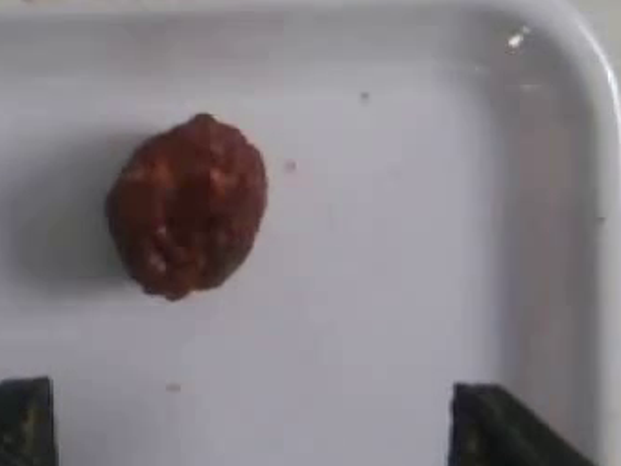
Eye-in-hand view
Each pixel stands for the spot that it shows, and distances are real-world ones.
[request] How far is the point at (x=46, y=314) located from the point at (x=0, y=262)? A rough figure will do.
[reply] 0.01 m.
[request] Report the depth value at the point at (x=0, y=262).
A: 0.08 m B: 0.14 m
[reply] B
[request] Please report the distance between the lens and the point at (x=524, y=360).
A: 0.17 m B: 0.05 m C: 0.03 m D: 0.09 m
[reply] A
[request] Could you tell me how far apart the point at (x=387, y=369) and the point at (x=596, y=247) really are?
A: 0.04 m B: 0.09 m
[reply] A
